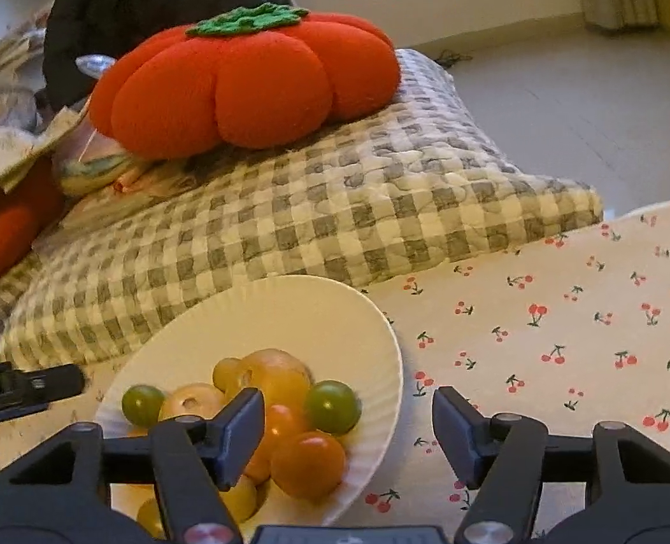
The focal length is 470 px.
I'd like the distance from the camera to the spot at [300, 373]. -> Roughly 10.4 inches.
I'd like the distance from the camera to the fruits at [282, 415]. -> Roughly 9.0 inches.
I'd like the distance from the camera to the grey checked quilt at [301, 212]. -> Roughly 14.6 inches.
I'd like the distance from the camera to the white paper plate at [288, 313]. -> Roughly 12.4 inches.
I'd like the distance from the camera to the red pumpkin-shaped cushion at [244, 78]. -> Roughly 16.3 inches.
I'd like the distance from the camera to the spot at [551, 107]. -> Roughly 53.8 inches.
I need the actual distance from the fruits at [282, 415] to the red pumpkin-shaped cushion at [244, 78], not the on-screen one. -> Roughly 12.6 inches.
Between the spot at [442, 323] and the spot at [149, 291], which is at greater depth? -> The spot at [149, 291].
